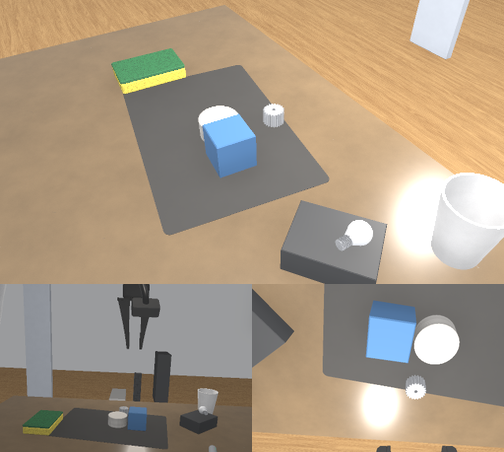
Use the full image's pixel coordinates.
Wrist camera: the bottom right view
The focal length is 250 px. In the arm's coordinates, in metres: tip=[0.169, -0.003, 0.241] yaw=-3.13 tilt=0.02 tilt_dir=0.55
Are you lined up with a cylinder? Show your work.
Cylinder: at (436, 339)
Where the gripper would land: (408, 301)
Offset right in the picture ≈ 0.035 m
Offset up in the picture ≈ -0.038 m
Picture right, in the arm's axes = (cos(yaw), sin(yaw)) = (cos(-3.13), sin(-3.13)) = (-1.000, -0.012)
Picture up, in the arm's axes = (-sin(yaw), cos(yaw)) = (0.012, -1.000)
Move = offset right × picture right + offset up × picture up = 0.035 × (-1.000, -0.012) + (-0.038) × (0.012, -1.000) = (-0.035, 0.038) m
Goal = tip + move = (0.169, -0.003) + (-0.035, 0.038) = (0.134, 0.035) m
Length of the move = √((-0.035)² + 0.038²) = 0.052 m
Lined up (within 0.02 m)? 0.052 ≥ 0.02, so no
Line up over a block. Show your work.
Block: at (390, 332)
Where the gripper would land: (408, 301)
Offset right in the picture ≈ -0.021 m
Offset up in the picture ≈ -0.017 m
Picture right, in the arm's axes = (cos(yaw), sin(yaw)) = (cos(-3.13), sin(-3.13)) = (-1.000, -0.012)
Picture up, in the arm's axes = (-sin(yaw), cos(yaw)) = (0.012, -1.000)
Move = offset right × picture right + offset up × picture up = -0.021 × (-1.000, -0.012) + (-0.017) × (0.012, -1.000) = (0.021, 0.017) m
Goal = tip + move = (0.169, -0.003) + (0.021, 0.017) = (0.190, 0.014) m
Length of the move = √(0.021² + 0.017²) = 0.027 m
Already lined up (within 0.02 m)? 0.027 ≥ 0.02, so no
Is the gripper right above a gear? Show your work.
Gear: at (415, 386)
Where the gripper would land: (408, 301)
Offset right in the picture ≈ 0.012 m
Offset up in the picture ≈ -0.118 m
Picture right, in the arm's axes = (cos(yaw), sin(yaw)) = (cos(-3.13), sin(-3.13)) = (-1.000, -0.012)
Picture up, in the arm's axes = (-sin(yaw), cos(yaw)) = (0.012, -1.000)
Move = offset right × picture right + offset up × picture up = 0.012 × (-1.000, -0.012) + (-0.118) × (0.012, -1.000) = (-0.013, 0.118) m
Goal = tip + move = (0.169, -0.003) + (-0.013, 0.118) = (0.156, 0.115) m
Length of the move = √((-0.013)² + 0.118²) = 0.119 m
Lined up (within 0.02 m)? 0.119 ≥ 0.02, so no
